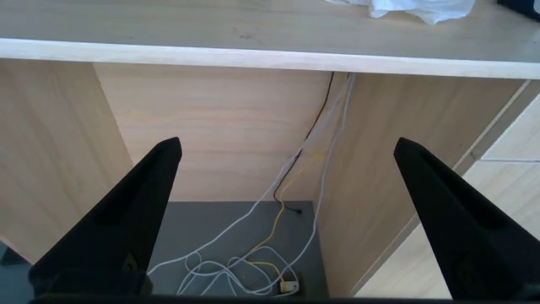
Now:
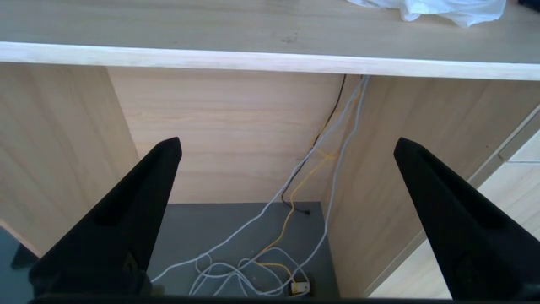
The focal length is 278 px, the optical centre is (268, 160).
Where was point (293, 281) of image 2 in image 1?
[281, 280]
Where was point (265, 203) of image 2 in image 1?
[254, 202]
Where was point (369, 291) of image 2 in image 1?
[355, 290]
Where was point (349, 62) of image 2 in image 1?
[309, 58]
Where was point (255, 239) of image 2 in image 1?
[245, 237]
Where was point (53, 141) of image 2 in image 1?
[35, 137]
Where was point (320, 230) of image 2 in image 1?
[309, 229]
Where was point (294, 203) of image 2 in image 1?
[284, 202]
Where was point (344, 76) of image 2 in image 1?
[332, 74]
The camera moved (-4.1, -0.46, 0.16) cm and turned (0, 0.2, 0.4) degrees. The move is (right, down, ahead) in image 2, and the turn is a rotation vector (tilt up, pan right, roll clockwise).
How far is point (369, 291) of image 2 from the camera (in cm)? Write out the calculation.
Same point in image 1: (355, 290)
Lens distortion: small
Corrected for the turn = (355, 290) rotated by (0, -0.2, -0.4) degrees = (355, 289)
Parallax in x = 355 − 369 = -14 px
Pixels from centre = 355 − 268 = 87 px
Depth = (focal length × move right − pixels from centre × move ahead) / parallax = (278 × (-4.1) − 87 × 0.16) / (-14) = (-1139.8 − 13.92) / (-14) = -1153.72 / (-14) = 82.4 cm
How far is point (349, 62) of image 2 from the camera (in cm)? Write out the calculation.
Same point in image 1: (309, 58)
Lens distortion: small
Corrected for the turn = (309, 58) rotated by (0, -0.2, -0.4) degrees = (307, 58)
Parallax in x = 307 − 349 = -42 px
Pixels from centre = 307 − 268 = 39 px
Depth = (focal length × move right − pixels from centre × move ahead) / parallax = (278 × (-4.1) − 39 × 0.16) / (-42) = (-1139.8 − 6.24) / (-42) = -1146.04 / (-42) = 27.3 cm
